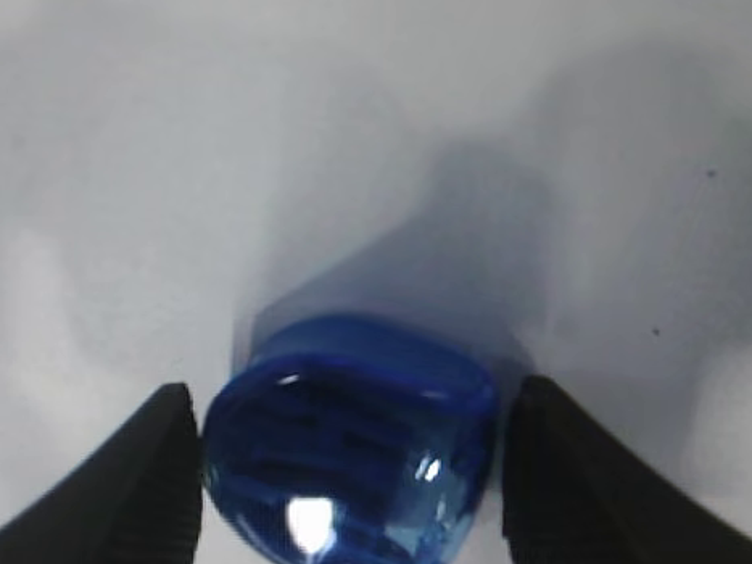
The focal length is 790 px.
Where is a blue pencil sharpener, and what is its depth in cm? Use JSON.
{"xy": [348, 443], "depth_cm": 10.9}
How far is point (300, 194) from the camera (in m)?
0.119
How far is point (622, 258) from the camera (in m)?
0.111
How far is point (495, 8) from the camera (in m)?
0.106
